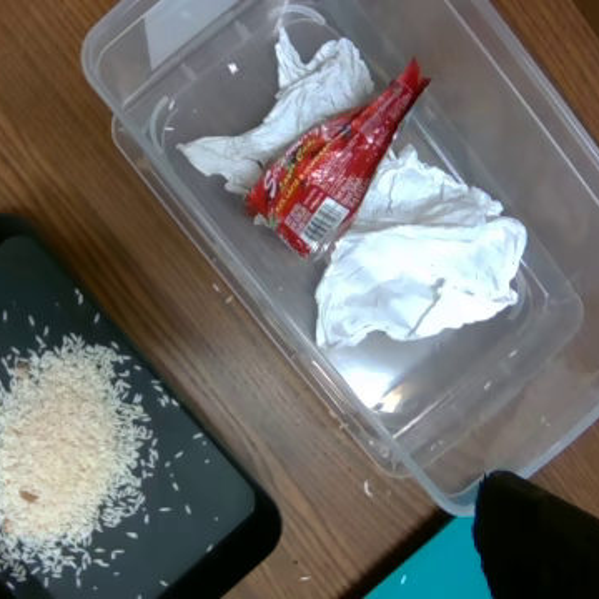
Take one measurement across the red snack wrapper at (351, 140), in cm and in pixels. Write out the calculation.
Real span ≈ 12.7 cm
Opposite edges: (279, 234), (414, 60)
Span in pixels = √((414 − 279)² + (234 − 60)²) = 220 px
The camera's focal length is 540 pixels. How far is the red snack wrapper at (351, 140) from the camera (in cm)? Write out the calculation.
Depth = focal length × real span / span in pixels = 540 × 12.7 / 220 = 31.2 cm
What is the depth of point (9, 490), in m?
0.353
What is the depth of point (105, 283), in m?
0.361
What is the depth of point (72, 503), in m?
0.358
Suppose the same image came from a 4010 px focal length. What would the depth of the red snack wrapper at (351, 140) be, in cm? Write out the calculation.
Depth = focal length × real span / span in pixels = 4010 × 12.7 / 220 = 231.5 cm
